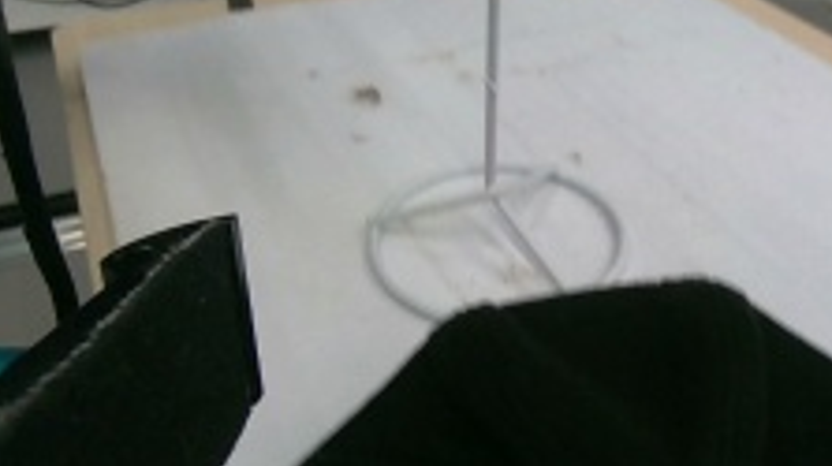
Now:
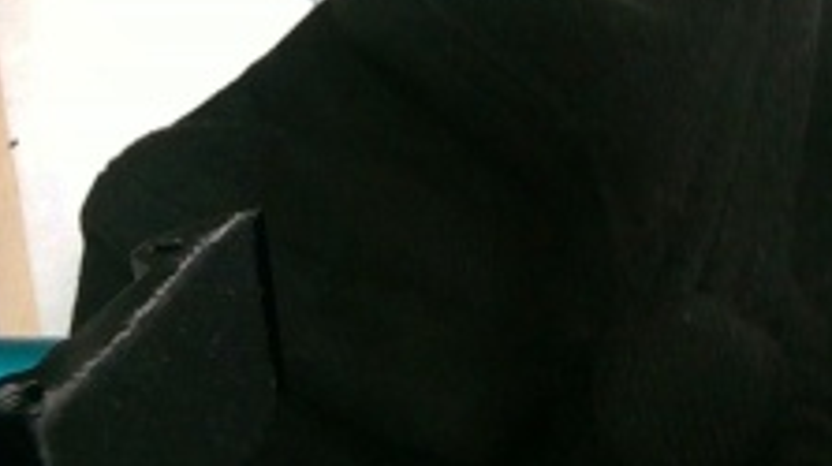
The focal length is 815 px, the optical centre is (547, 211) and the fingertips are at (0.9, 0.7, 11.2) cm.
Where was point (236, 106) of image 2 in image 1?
[367, 439]
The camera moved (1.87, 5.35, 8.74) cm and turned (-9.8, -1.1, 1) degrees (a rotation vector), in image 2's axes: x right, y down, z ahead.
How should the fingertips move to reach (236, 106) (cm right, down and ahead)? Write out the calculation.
Same point in image 1: (367, 439)
Lens distortion: small
With the camera's turn undone = (367, 439) rotated by (9.8, 1.1, -1) degrees = (392, 296)
Parallax in y = 296 - 106 = 190 px
Pixels from centre = 296 - 211 = 85 px
Depth = (focal length · move down - pixels from centre · move ahead) / parallax = (815 · 5.35 - 85 · 8.74) / 190 = (4360.25 - 742.9) / 190 = 3617.35 / 190 = 19.0 cm
Right of the camera = (x - centre x) · depth / focal length = (236 - 547) · 19.0 / 815 = -7.3 cm
Down from the camera = (y - centre y) · depth / focal length = (106 - 211) · 19.0 / 815 = -2.4 cm
Offset = (right, down, depth) - fingertips = (-7.3, -2.4, 19.0) - (0.9, 0.7, 11.2) = (-8.2, -3.1, 7.8) cm
Would the fingertips close on that exact spot? no
